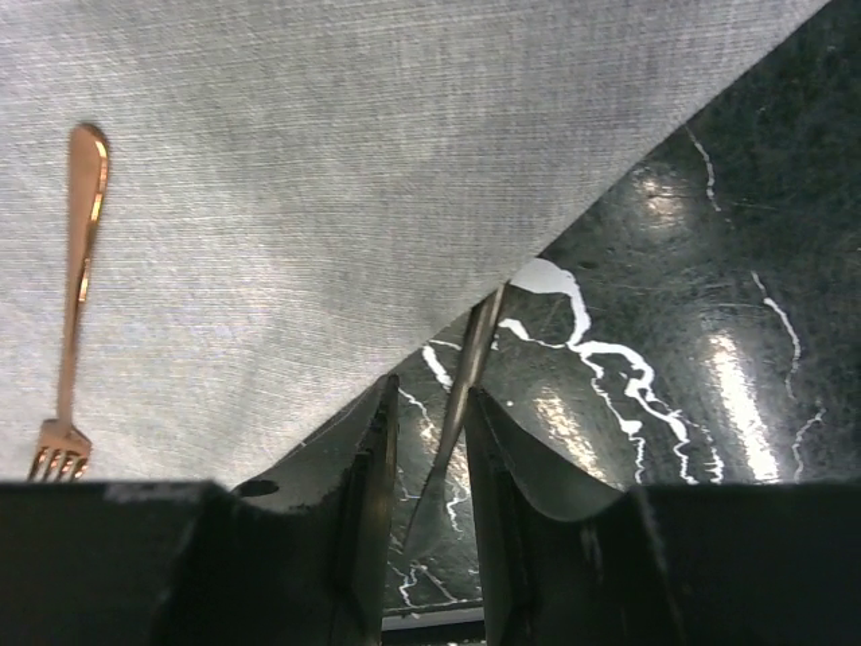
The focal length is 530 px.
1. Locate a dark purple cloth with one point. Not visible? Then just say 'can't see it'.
can't see it
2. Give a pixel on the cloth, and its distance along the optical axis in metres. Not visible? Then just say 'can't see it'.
column 390, row 290, 0.161 metres
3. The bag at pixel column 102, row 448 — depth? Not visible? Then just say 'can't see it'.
can't see it
